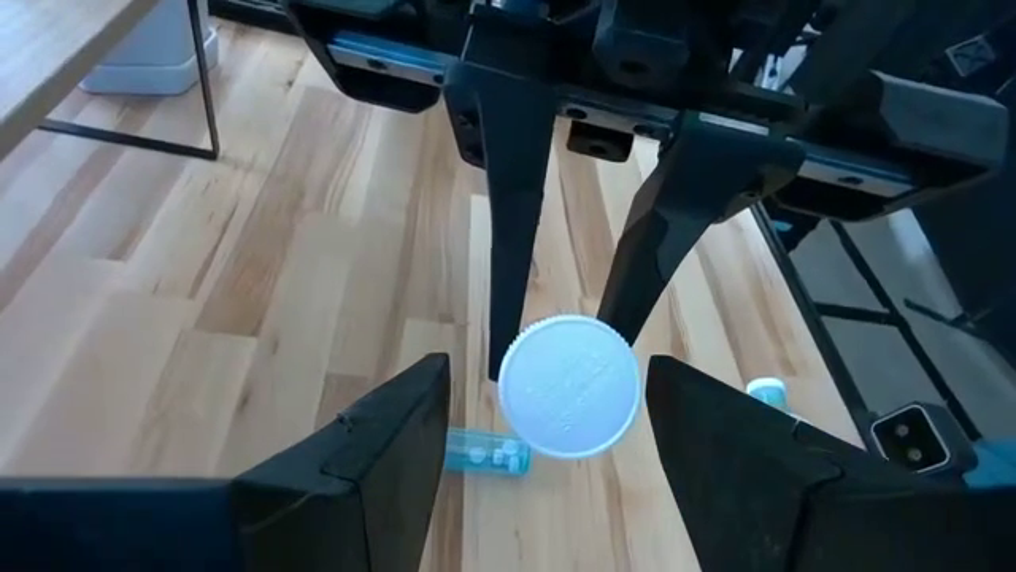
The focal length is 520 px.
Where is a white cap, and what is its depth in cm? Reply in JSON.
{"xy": [569, 386], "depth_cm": 9.3}
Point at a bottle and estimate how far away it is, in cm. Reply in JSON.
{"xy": [481, 452], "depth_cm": 29.8}
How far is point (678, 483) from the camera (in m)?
0.092
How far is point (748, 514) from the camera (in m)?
0.071
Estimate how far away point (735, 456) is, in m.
0.073
